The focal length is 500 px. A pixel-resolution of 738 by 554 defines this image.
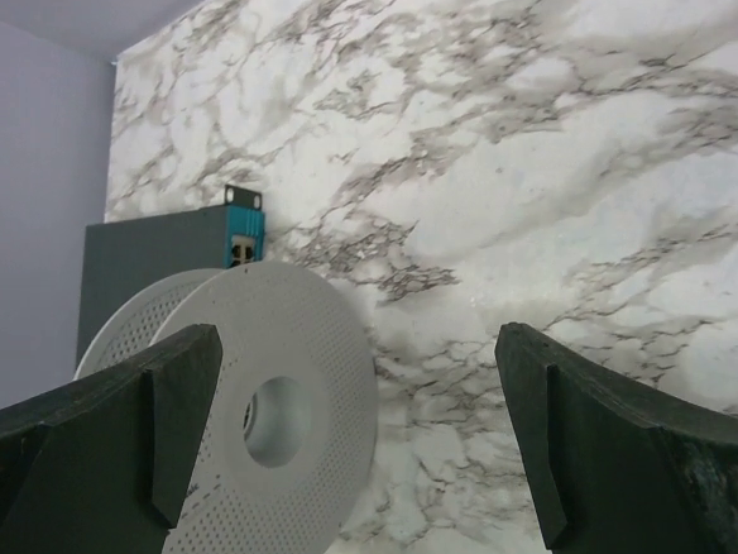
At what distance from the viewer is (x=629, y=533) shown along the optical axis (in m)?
0.074

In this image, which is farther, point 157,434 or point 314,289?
point 314,289

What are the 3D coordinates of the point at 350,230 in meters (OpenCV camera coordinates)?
(-0.015, -0.039, 0.417)

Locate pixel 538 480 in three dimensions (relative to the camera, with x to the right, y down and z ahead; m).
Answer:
(0.040, 0.047, 0.115)

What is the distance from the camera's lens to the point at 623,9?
11.66 inches

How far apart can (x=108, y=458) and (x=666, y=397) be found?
0.101 m

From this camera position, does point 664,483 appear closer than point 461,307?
Yes

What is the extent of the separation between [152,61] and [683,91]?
2.028ft

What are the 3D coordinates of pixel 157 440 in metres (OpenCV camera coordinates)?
(-0.046, 0.036, 0.109)

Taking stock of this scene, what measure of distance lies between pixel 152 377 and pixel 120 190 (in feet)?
2.123

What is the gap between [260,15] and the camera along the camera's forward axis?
1.683ft

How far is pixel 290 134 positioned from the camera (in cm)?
47.2

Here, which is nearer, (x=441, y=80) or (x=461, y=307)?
(x=461, y=307)

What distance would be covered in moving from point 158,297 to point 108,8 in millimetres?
511

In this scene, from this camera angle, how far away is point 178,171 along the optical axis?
1.919ft

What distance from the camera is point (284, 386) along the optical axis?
0.330 meters

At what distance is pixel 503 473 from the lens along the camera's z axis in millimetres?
322

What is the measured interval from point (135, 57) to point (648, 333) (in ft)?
2.304

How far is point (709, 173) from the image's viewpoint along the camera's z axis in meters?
0.264

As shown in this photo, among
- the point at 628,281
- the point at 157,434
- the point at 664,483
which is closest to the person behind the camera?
the point at 664,483

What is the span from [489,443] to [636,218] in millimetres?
170

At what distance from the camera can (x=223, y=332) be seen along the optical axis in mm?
279

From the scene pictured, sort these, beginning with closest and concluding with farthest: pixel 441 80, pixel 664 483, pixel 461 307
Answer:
pixel 664 483
pixel 461 307
pixel 441 80
